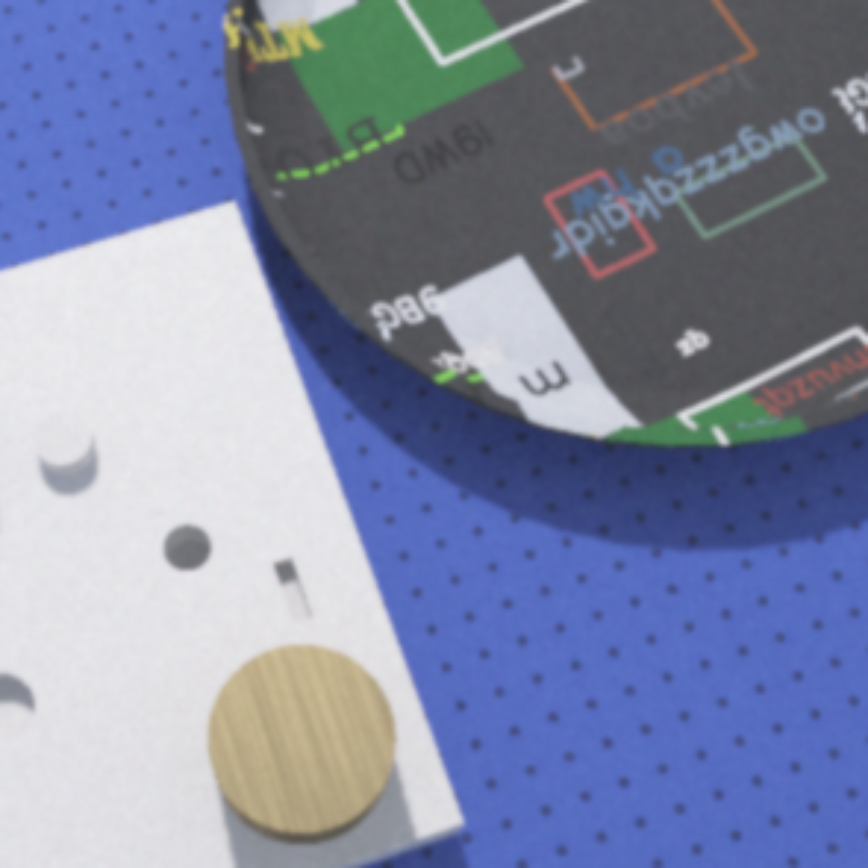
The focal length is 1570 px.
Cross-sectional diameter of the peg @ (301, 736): 5.0 centimetres
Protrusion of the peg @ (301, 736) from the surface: 2.7 centimetres
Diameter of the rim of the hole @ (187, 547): 1.5 centimetres
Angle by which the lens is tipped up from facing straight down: 22°
